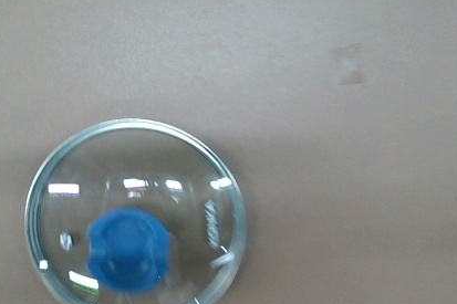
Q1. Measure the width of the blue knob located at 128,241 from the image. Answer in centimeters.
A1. 5.5 cm or so.

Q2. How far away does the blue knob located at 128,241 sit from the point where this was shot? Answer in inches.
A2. 11.8 in.

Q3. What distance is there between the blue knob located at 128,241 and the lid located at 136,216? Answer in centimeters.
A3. Close to 1.9 cm.

